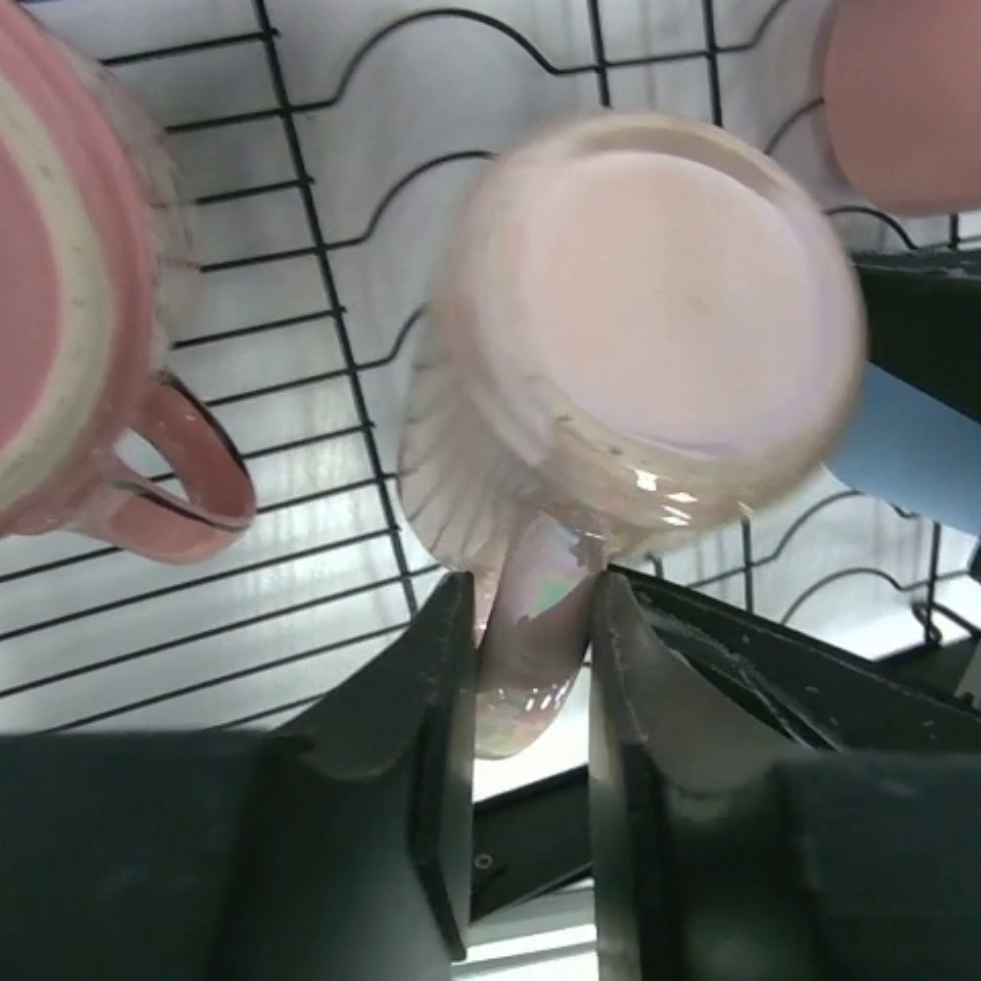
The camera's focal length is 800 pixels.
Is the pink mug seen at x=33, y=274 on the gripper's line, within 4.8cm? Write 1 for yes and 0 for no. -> 0
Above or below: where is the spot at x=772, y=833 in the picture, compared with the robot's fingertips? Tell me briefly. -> The spot at x=772, y=833 appears below the robot's fingertips in the picture.
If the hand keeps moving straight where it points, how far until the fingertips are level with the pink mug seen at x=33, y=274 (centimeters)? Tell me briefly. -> Around 0.6cm to go.
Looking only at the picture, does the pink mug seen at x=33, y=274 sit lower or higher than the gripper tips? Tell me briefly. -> In the picture, the pink mug seen at x=33, y=274 appears higher than the gripper tips.
